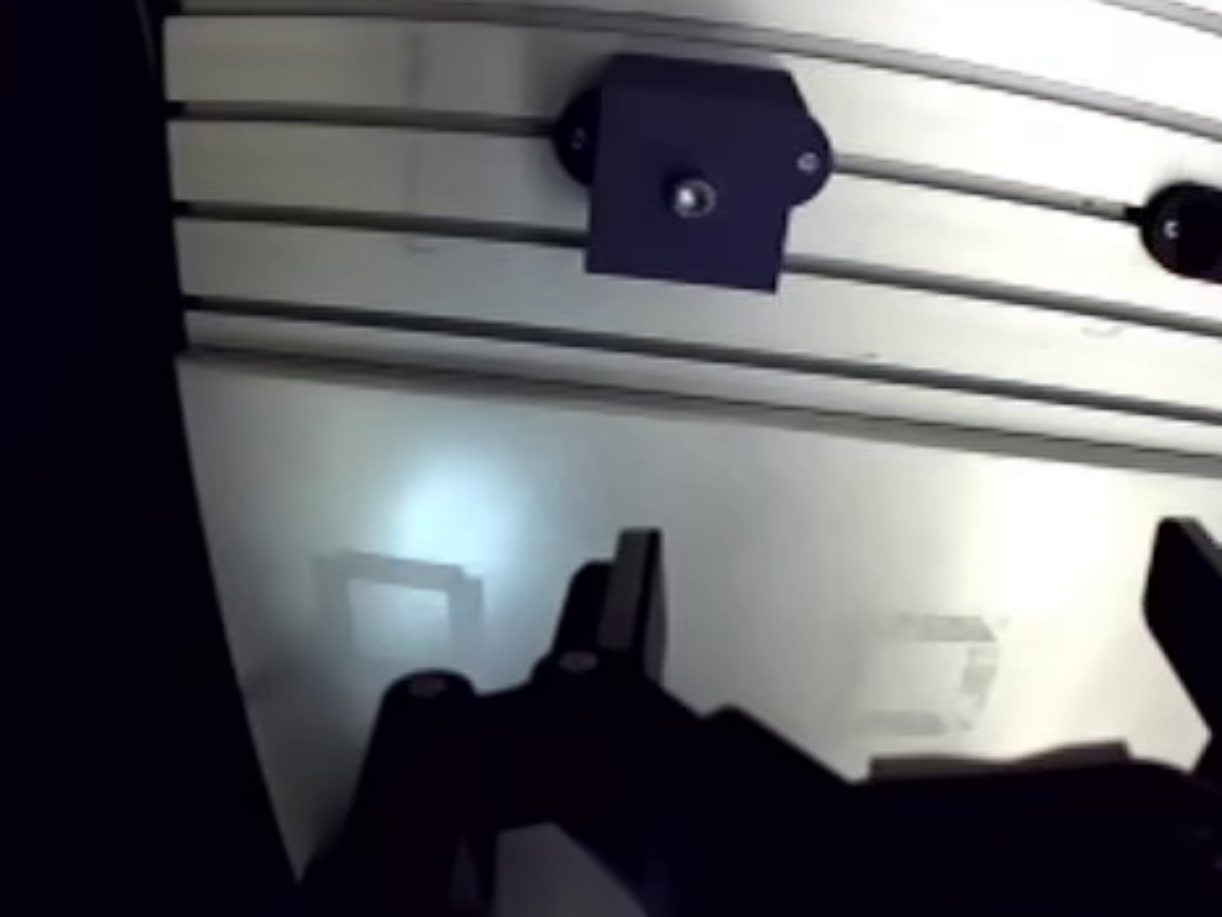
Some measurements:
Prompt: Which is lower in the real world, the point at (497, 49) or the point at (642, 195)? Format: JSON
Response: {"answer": "point at (497, 49)"}

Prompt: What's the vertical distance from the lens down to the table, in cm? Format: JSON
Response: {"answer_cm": 43.0}

